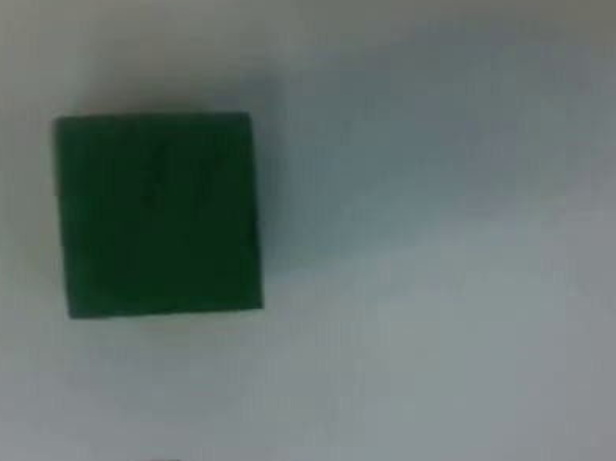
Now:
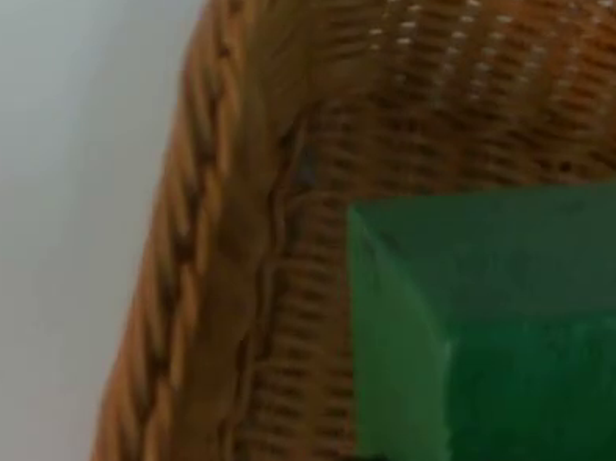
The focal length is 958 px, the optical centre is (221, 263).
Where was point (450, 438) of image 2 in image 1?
moved
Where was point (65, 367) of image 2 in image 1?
out of view
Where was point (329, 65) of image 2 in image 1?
out of view
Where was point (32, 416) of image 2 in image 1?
out of view
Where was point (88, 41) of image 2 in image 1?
out of view
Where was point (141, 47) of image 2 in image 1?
out of view
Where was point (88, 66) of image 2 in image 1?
out of view
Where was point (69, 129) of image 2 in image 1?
out of view
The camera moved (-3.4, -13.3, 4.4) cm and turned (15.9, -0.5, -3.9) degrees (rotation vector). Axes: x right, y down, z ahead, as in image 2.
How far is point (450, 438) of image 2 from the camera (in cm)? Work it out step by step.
Match in image 1: it moved, so can't triangulate
Depth: about 9.0 cm
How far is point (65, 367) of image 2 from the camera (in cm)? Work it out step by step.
Match in image 1: out of view, so can't triangulate
Depth: about 26.0 cm
